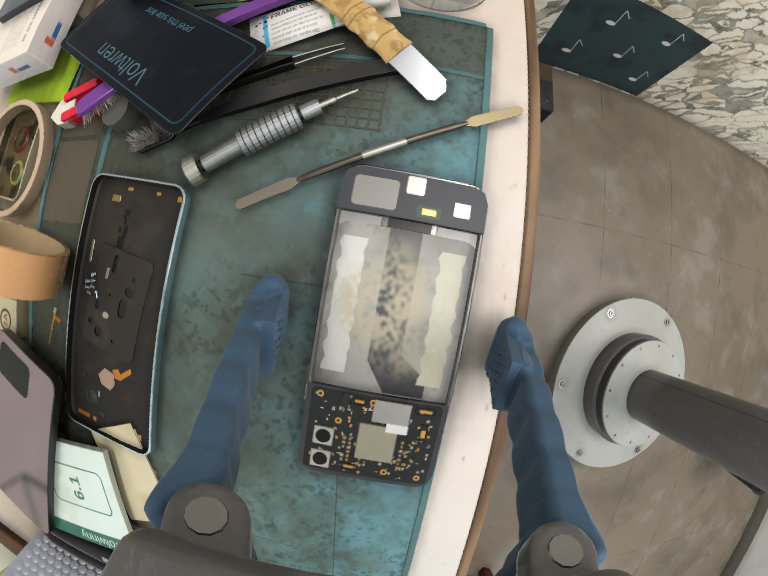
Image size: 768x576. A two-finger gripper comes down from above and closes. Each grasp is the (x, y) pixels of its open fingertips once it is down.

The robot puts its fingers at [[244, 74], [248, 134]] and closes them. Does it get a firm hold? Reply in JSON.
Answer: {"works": false, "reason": "finger_hits_object"}

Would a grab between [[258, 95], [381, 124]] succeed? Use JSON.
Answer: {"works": false, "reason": "blocked"}

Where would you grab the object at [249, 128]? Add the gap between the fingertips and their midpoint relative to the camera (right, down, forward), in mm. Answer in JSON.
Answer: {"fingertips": [[262, 107], [283, 163]], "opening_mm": 37, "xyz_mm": [-59, -82, 179]}

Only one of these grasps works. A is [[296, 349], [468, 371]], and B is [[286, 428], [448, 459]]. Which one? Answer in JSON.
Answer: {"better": "A", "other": "off_balance"}

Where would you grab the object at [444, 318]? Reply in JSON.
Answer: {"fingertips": [[300, 320], [473, 349]]}

